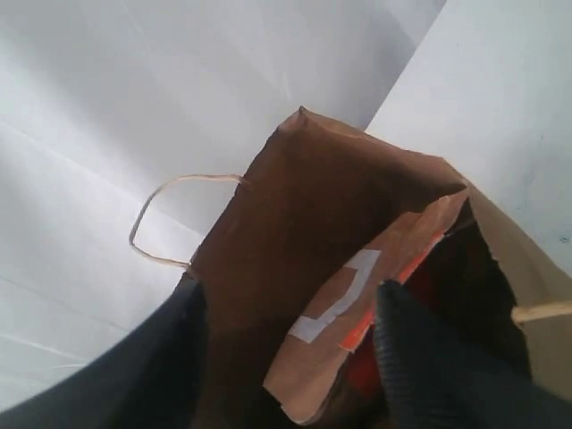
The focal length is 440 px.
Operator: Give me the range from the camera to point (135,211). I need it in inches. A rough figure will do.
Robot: 23
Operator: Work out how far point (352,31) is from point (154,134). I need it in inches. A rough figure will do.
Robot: 15
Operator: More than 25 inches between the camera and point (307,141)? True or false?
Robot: false
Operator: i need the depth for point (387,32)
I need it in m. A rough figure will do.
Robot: 0.77
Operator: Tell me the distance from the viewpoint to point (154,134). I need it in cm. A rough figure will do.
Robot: 57
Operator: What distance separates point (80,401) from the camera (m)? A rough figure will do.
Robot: 0.07
